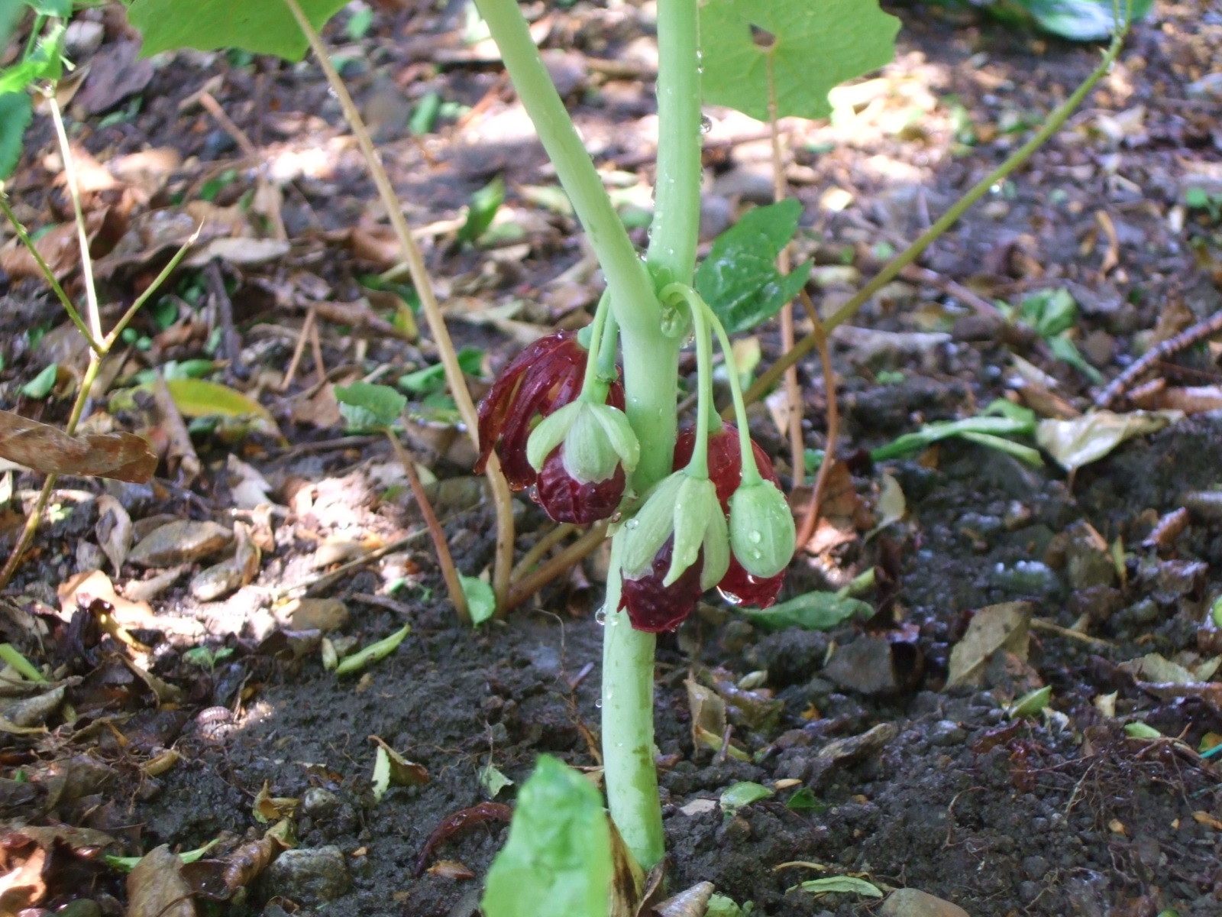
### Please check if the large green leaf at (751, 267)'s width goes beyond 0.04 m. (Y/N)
N

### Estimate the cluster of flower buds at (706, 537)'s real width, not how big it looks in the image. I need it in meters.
0.050 m

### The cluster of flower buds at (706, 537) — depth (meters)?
0.399 m

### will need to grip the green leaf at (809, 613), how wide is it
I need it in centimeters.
1.2 cm

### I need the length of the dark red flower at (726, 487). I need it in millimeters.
43 mm

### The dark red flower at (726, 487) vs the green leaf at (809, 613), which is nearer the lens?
The dark red flower

